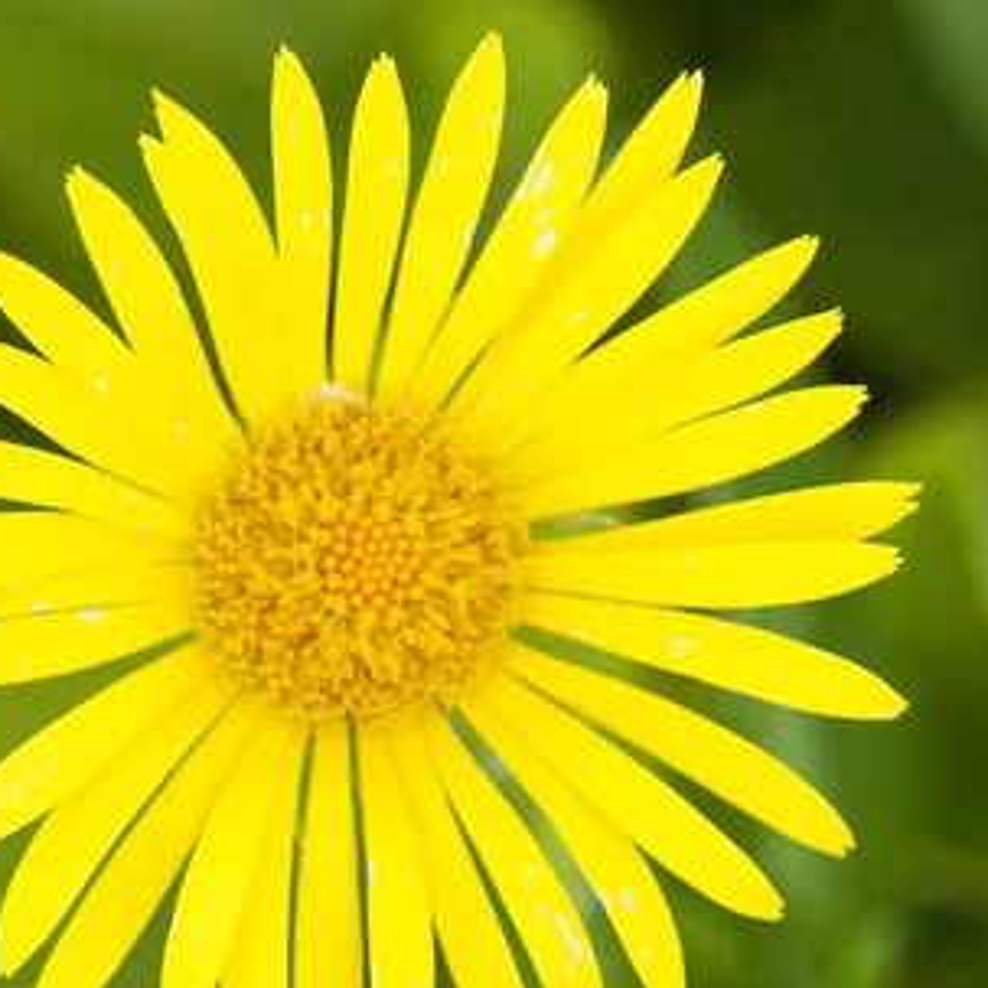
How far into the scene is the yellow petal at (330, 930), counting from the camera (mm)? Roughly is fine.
150
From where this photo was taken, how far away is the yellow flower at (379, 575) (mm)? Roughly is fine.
158
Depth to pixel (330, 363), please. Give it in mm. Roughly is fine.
155
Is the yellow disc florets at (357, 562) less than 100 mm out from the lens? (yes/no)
no
